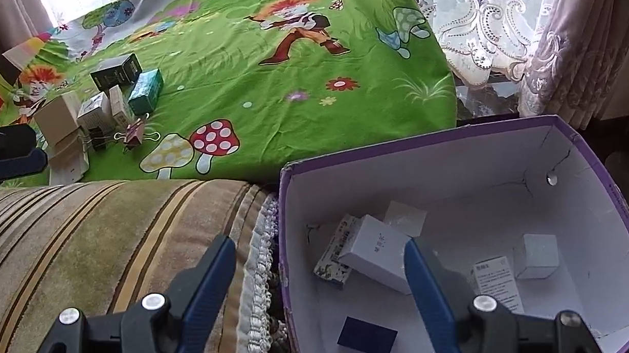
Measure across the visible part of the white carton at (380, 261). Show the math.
Physical size ≈ 5.1 cm
Endpoints: (372, 279), (397, 230)
Size in pixels = √((397 − 372)² + (279 − 230)²) = 55 px
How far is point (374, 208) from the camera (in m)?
0.322
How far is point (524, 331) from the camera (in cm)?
6.0
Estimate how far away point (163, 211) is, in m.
0.184
